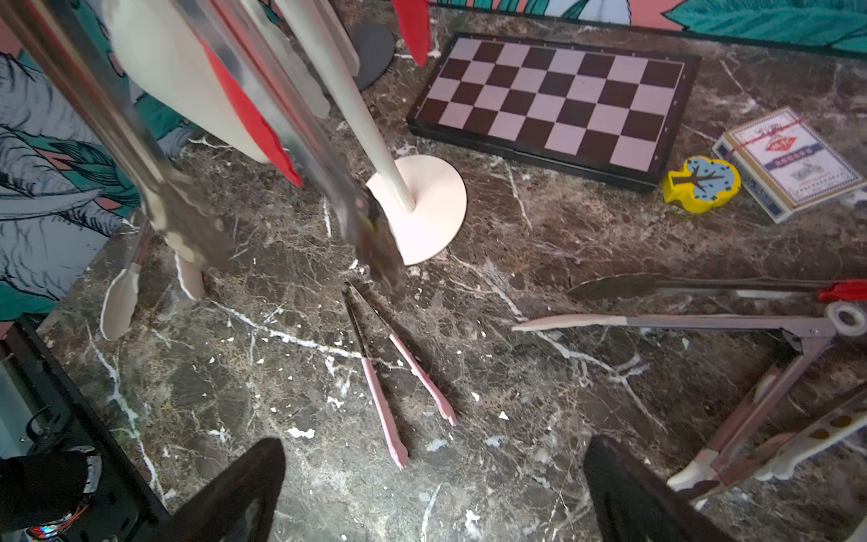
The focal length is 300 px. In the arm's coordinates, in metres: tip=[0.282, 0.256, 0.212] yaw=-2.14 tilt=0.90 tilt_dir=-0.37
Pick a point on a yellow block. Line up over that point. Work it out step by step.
Yellow block: pixel (700, 184)
Where the gripper would land: (482, 433)
Error right in the picture: about 0.214 m
Error up in the picture: about 0.198 m
Picture right, in the arm's axes = (cos(yaw), sin(yaw)) = (cos(-2.14), sin(-2.14)) = (-0.539, -0.842)
Picture up, in the arm's axes = (-sin(yaw), cos(yaw)) = (0.842, -0.539)
Move = error right * picture right + error up * picture up = 0.214 * (-0.539, -0.842) + 0.198 * (0.842, -0.539) = (0.051, -0.287) m
Goal = tip + move = (0.282, 0.256) + (0.051, -0.287) = (0.333, -0.031) m
Length of the move = sqrt(0.051^2 + (-0.287)^2) = 0.291 m
Lined up already (within 0.02 m)? 0.291 >= 0.02, so no
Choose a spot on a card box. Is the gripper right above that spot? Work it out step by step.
Card box: pixel (789, 164)
Where the gripper would land: (482, 433)
Error right in the picture: about 0.280 m
Error up in the picture: about 0.204 m
Picture right, in the arm's axes = (cos(yaw), sin(yaw)) = (cos(-2.14), sin(-2.14)) = (-0.539, -0.842)
Picture up, in the arm's axes = (-sin(yaw), cos(yaw)) = (0.842, -0.539)
Move = error right * picture right + error up * picture up = 0.280 * (-0.539, -0.842) + 0.204 * (0.842, -0.539) = (0.021, -0.346) m
Goal = tip + move = (0.282, 0.256) + (0.021, -0.346) = (0.303, -0.090) m
Length of the move = sqrt(0.021^2 + (-0.346)^2) = 0.347 m
Lined up (within 0.02 m)? 0.347 >= 0.02, so no
